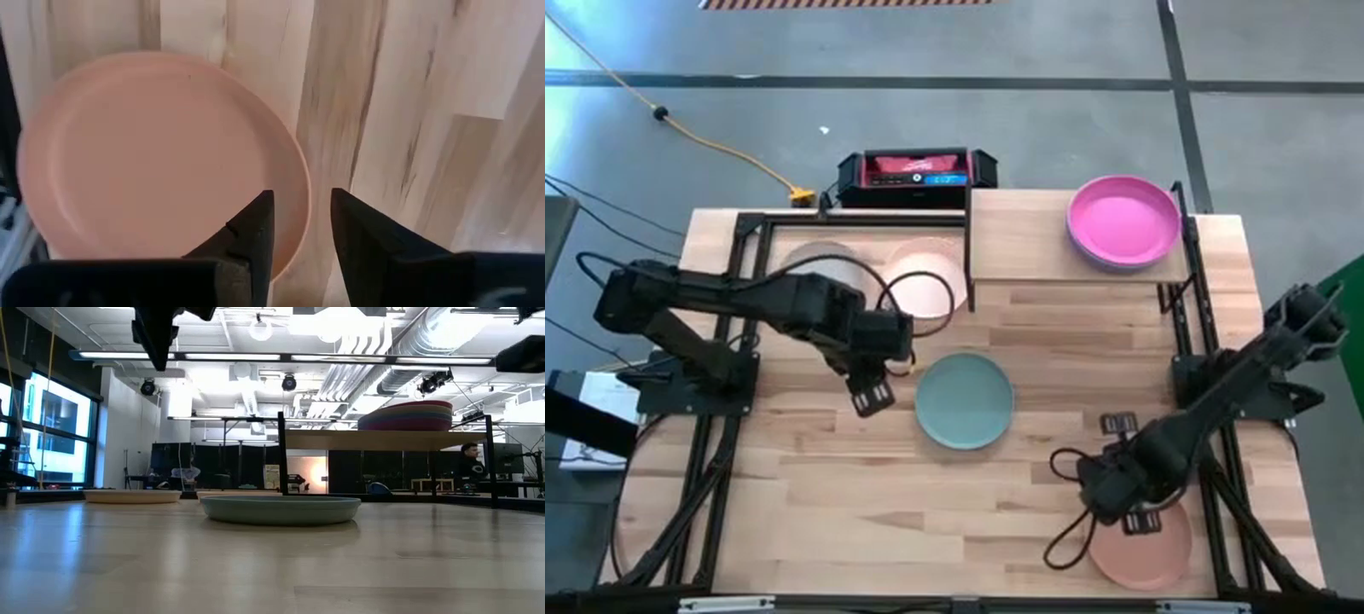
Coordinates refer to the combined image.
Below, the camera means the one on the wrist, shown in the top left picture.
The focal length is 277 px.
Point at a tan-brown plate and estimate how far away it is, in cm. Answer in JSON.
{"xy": [154, 162], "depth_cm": 19.6}
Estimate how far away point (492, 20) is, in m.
0.161
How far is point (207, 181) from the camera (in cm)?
20.0
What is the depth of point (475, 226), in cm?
21.0
